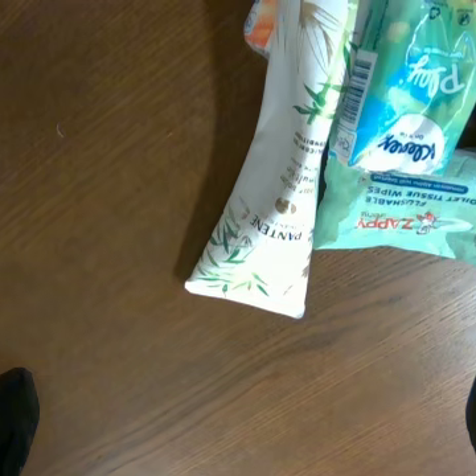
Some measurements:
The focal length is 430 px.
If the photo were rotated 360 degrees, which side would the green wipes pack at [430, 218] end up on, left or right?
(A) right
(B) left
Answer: (A)
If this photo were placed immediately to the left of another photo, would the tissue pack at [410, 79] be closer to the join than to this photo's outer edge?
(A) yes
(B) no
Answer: (A)
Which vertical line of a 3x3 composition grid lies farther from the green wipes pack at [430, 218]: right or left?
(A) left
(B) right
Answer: (A)
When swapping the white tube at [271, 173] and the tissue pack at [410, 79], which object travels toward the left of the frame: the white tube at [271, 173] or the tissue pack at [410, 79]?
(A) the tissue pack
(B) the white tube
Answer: (A)
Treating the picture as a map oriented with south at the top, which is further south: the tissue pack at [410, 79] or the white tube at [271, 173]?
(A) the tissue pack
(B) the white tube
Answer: (A)
